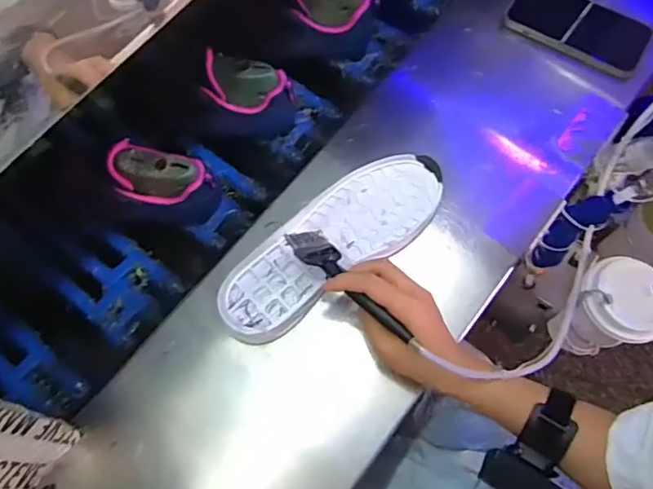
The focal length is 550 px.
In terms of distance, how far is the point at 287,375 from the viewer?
100.0cm

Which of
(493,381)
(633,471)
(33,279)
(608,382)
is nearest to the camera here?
(633,471)

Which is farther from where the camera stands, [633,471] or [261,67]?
[261,67]

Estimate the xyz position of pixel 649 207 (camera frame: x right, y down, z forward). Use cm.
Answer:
(37.2, -4.3, 63.4)

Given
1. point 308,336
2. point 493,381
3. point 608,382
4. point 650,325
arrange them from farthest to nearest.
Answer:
point 608,382
point 308,336
point 650,325
point 493,381

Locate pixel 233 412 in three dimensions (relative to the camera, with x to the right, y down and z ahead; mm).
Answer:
(-167, 304, 991)

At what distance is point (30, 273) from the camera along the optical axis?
27.73 inches

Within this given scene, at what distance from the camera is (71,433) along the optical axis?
0.504m

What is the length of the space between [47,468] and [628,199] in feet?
1.794

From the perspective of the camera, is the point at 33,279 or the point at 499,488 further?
the point at 33,279

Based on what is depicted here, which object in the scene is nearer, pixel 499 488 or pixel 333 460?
pixel 499 488

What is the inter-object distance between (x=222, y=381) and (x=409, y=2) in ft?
2.245

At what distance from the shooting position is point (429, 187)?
22.77 inches

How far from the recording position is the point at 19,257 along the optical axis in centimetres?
69.7

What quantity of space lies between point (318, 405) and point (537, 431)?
60.7 cm

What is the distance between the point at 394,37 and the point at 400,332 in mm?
437

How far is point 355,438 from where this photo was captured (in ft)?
3.309

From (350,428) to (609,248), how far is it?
556 millimetres

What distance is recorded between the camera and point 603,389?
4.027ft

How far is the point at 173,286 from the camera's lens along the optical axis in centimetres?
60.6

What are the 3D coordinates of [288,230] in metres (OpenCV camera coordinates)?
(-0.039, -0.015, 0.571)

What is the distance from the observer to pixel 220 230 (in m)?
0.630

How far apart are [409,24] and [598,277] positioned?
0.405 m
